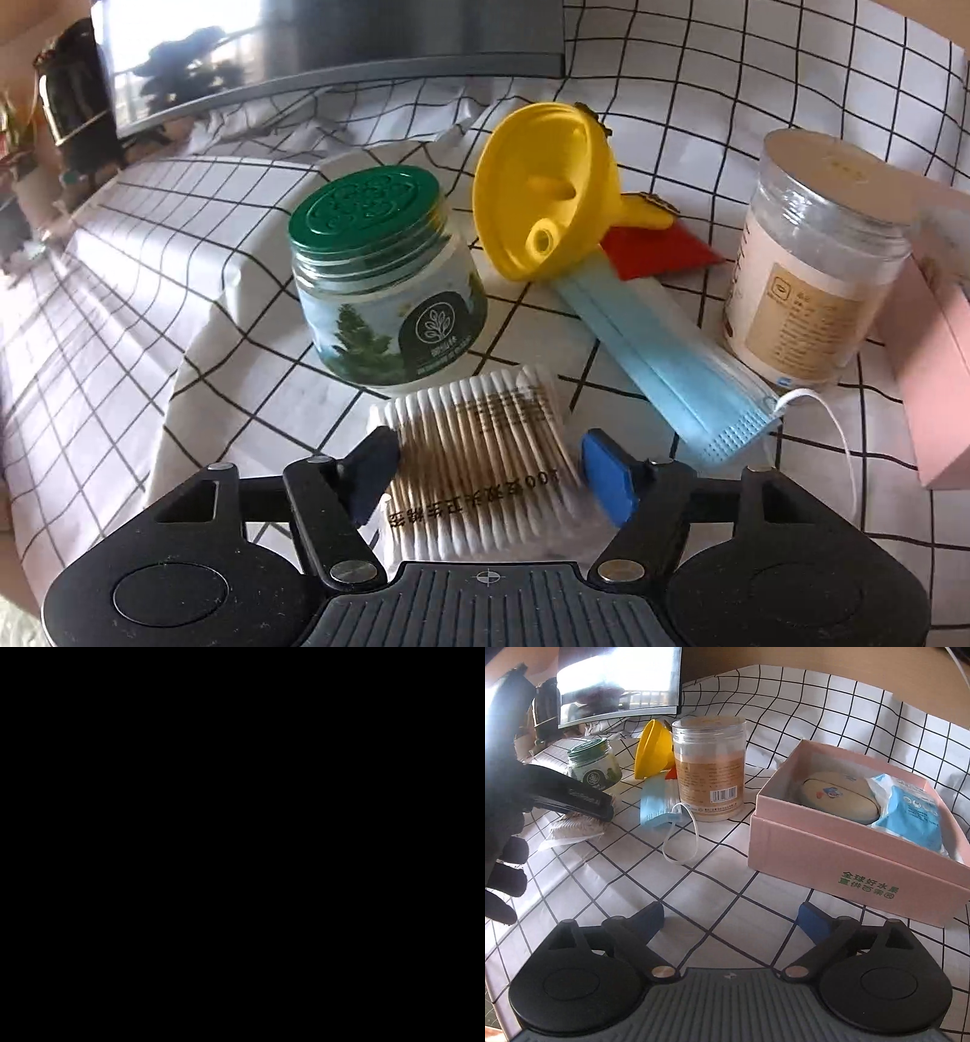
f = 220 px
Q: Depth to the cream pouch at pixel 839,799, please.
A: 19.6 cm
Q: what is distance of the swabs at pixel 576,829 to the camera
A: 18.2 cm
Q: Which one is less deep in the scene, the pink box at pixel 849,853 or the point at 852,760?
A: the pink box at pixel 849,853
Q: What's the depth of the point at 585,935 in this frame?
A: 6.8 cm
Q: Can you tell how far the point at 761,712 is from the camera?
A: 32.9 cm
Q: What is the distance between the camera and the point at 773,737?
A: 32.5 cm
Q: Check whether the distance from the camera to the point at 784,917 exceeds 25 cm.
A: nope
